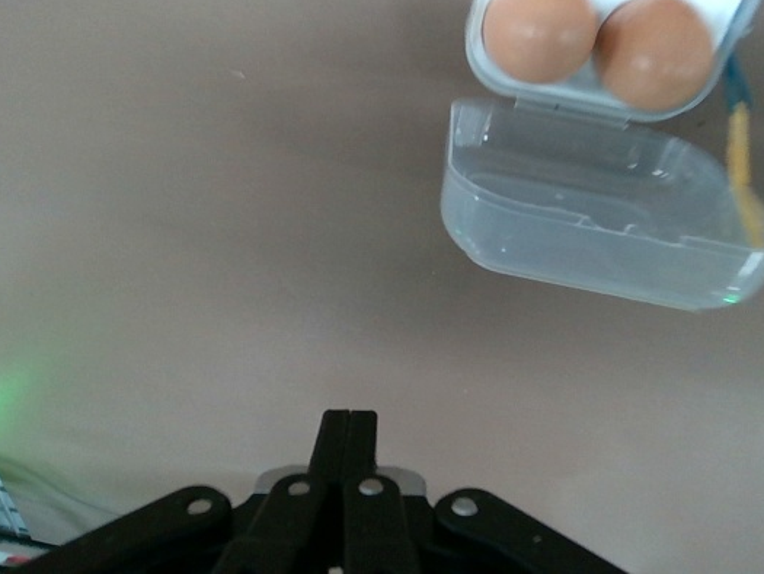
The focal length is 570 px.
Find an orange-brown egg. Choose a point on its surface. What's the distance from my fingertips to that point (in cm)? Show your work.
Where the fingertips would meet: at (348, 444), depth ≈ 16.4 cm
Orange-brown egg: at (652, 56), depth ≈ 20.2 cm
Forward = object depth - fingertip depth = 20.2 - 16.4 = 3.8 cm
Right of the fingertips ≈ 10.7 cm
Down from the fingertips ≈ -12.5 cm
Distance = √(forward² + right² + down²) = √(3.8² + 10.7² + (-12.5)²) = 16.9 cm
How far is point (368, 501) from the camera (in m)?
0.113
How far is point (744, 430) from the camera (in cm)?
37.1
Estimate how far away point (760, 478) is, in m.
0.396
